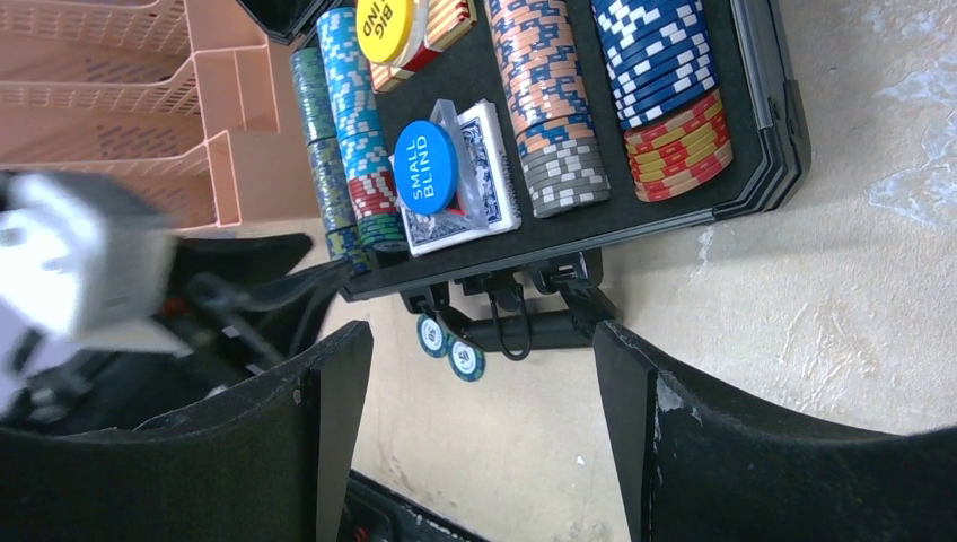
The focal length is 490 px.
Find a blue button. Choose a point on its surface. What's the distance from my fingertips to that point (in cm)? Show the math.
Where the fingertips would meet: at (482, 329), depth ≈ 15.0 cm
Blue button: at (427, 160), depth ≈ 25.9 cm
Ahead = object depth - fingertip depth = 25.9 - 15.0 = 10.9 cm
Right of the fingertips ≈ -3.0 cm
Down from the fingertips ≈ -7.7 cm
Distance = sqrt(ahead^2 + right^2 + down^2) = sqrt(10.9^2 + (-3.0)^2 + (-7.7)^2) = 13.7 cm
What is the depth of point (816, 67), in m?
0.20
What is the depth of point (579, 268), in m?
0.23
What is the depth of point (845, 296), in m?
0.20
